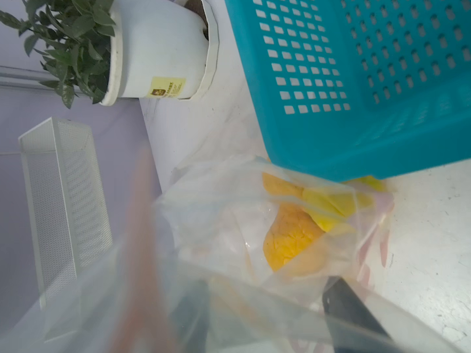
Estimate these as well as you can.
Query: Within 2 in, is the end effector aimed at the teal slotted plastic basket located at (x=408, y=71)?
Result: No
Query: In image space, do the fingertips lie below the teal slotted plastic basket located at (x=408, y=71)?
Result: Yes
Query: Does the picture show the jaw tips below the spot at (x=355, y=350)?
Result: No
